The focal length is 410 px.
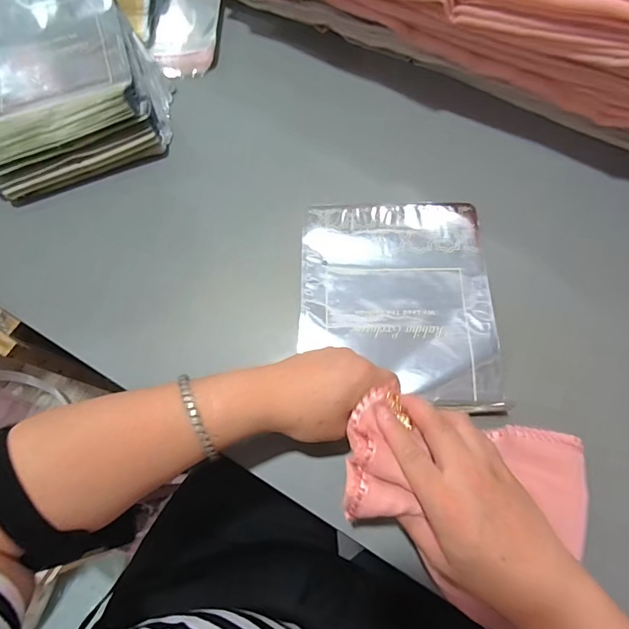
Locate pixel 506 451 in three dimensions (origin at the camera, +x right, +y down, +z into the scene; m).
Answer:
(0.145, 0.104, 0.310)

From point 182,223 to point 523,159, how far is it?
1.375 feet

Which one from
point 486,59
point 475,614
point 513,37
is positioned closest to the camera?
point 475,614

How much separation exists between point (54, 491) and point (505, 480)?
0.274 metres

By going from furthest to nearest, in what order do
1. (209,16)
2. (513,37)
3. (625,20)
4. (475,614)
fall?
(209,16) → (513,37) → (625,20) → (475,614)

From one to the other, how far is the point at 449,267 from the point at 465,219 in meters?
0.058

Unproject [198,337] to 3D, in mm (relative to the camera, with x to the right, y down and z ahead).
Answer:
(-161, 32, 567)

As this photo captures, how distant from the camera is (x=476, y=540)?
0.239 meters

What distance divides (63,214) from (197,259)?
156 millimetres

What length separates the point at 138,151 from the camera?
1.470 ft

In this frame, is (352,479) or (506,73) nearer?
(352,479)

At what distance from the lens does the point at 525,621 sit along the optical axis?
23.4 cm

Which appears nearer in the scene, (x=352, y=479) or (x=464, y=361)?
(x=352, y=479)

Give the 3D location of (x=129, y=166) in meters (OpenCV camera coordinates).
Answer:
(-0.207, -0.166, 0.459)

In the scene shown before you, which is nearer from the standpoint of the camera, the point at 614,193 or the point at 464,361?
the point at 464,361

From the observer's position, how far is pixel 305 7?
1.643 feet

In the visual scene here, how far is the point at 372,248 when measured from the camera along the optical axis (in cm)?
40.8

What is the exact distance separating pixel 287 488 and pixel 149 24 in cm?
57.1

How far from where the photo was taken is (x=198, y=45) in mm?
509

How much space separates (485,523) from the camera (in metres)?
0.243

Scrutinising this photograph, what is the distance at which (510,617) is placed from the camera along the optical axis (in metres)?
0.239

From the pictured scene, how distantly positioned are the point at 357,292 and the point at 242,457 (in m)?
0.181

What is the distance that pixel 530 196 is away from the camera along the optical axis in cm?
51.6
